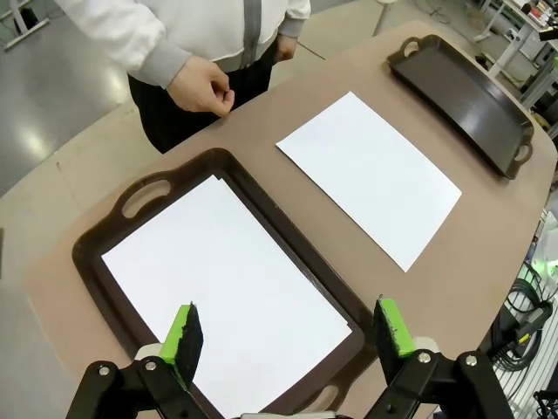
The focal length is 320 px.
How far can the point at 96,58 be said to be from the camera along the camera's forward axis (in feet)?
5.667

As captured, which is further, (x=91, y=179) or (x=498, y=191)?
(x=91, y=179)

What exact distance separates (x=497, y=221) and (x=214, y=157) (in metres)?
0.547

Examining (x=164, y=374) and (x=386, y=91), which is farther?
(x=386, y=91)

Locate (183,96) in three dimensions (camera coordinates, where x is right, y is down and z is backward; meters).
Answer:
(-0.143, -0.175, -0.442)

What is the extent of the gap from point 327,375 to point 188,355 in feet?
1.095

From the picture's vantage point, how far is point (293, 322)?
1.340 feet

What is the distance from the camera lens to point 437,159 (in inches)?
21.86

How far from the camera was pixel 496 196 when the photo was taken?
0.545 metres

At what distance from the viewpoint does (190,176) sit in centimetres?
46.8

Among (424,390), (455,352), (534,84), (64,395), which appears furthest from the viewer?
(534,84)

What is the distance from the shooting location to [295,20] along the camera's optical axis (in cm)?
66.5

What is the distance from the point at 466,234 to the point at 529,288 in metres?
0.372

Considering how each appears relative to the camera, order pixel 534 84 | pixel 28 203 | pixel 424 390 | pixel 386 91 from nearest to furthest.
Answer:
pixel 424 390 → pixel 386 91 → pixel 28 203 → pixel 534 84

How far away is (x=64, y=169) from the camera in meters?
1.391

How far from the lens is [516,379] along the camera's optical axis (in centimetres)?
52.9

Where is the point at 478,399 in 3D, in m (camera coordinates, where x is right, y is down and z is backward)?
(0.058, 0.055, -0.067)

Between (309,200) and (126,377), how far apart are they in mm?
418

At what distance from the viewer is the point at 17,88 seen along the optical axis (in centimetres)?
157.2

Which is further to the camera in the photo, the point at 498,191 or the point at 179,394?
the point at 498,191

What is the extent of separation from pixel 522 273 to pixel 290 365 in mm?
678

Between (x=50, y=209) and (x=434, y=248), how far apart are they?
1634 mm

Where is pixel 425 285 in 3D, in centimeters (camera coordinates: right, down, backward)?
(23.4, 11.6, -45.5)
